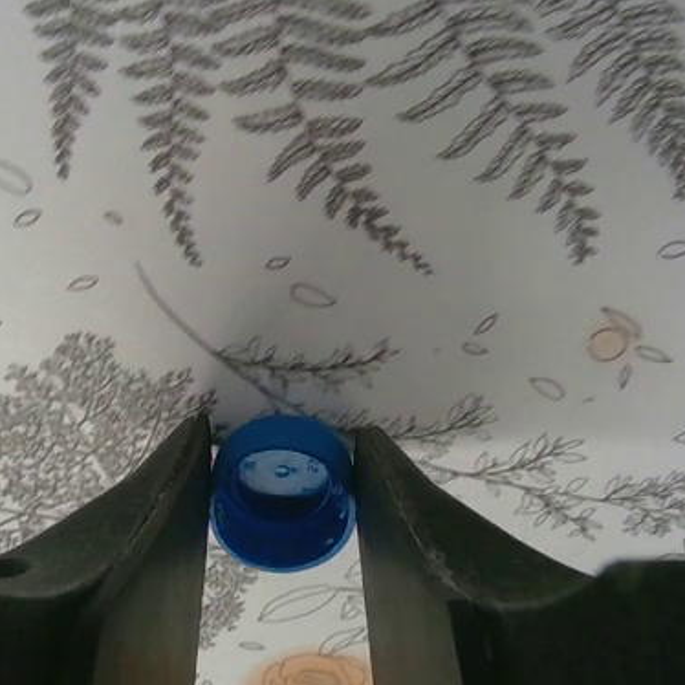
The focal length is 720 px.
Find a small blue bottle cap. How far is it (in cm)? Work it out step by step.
Location: (282, 475)
Edges: (282, 416), (282, 572)
Size in the image = 572 - 416 = 156 px
True size ≈ 3.1 cm
Depth = focal length * true size / size in the image = 720 * 3.1 / 156 = 14.3 cm
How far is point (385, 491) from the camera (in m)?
0.105
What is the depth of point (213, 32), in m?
0.117
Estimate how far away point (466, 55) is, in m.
0.118
